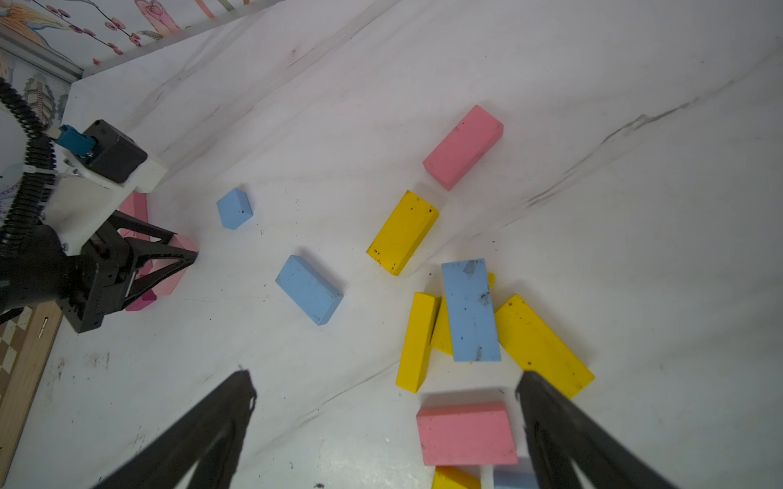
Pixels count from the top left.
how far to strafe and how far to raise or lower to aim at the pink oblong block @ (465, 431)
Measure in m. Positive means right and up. (0.055, -0.102)
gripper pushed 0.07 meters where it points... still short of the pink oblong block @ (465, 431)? no
